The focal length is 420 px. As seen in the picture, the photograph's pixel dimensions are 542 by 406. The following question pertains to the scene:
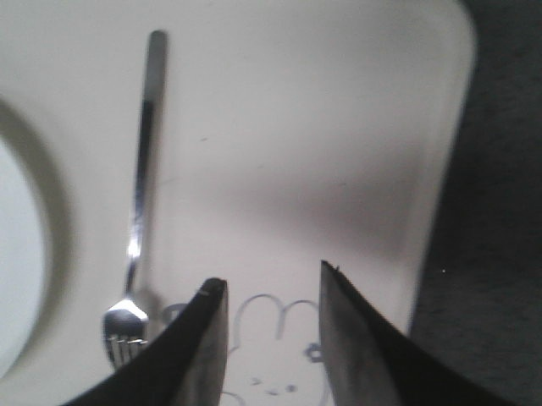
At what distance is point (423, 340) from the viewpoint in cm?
21.6

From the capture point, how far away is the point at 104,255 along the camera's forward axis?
23.0 cm

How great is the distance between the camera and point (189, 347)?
0.259 feet

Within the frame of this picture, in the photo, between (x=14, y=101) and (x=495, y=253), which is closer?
(x=495, y=253)

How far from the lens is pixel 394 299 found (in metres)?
0.214

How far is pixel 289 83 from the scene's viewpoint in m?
0.211

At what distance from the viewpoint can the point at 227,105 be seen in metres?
0.216

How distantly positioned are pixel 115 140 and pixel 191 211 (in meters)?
0.055

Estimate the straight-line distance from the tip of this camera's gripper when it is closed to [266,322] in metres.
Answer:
0.114

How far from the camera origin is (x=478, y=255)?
209mm

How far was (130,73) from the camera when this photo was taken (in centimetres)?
22.0

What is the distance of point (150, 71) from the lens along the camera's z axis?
0.715 ft

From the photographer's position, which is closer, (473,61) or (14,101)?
(473,61)

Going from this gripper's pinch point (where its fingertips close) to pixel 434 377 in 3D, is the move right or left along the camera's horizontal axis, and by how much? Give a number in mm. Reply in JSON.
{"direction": "right", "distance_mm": 23}

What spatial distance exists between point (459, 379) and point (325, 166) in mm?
152

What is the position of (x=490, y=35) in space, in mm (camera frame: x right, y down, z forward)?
(105, -75, 199)

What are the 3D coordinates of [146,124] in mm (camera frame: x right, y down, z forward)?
(-64, -36, 220)

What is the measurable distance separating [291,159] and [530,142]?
11.4cm

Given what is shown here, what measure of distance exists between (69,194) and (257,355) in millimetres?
135

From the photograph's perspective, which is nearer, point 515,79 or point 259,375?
point 515,79

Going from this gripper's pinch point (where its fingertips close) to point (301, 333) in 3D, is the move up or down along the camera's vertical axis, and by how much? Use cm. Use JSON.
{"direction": "down", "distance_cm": 4.3}

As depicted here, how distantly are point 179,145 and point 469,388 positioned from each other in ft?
0.601

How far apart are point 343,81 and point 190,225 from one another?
0.356 feet

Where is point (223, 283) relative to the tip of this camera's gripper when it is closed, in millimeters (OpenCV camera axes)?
(-15, -9, -10)

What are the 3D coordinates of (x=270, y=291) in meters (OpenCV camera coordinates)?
(0.001, 0.052, 0.222)
